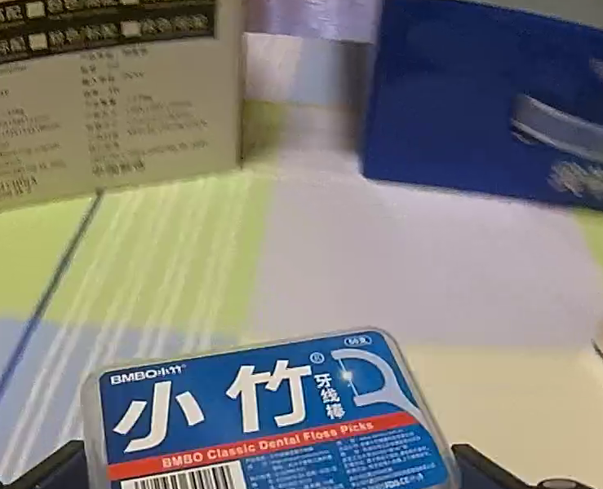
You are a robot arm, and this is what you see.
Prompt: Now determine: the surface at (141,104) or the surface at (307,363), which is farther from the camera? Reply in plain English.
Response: Measured from the camera, the farther of the surface at (141,104) and the surface at (307,363) is the surface at (141,104).

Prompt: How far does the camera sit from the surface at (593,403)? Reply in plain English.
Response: The camera sees the surface at (593,403) at a depth of 0.187 m.

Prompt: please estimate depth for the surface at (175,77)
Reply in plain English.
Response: The depth of the surface at (175,77) is 0.235 m.

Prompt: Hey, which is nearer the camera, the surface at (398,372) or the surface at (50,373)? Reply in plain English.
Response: Of the surface at (398,372) and the surface at (50,373), the shallower in depth is the surface at (398,372).

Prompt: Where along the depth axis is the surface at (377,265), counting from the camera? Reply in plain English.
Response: The camera sees the surface at (377,265) at a depth of 0.234 m.

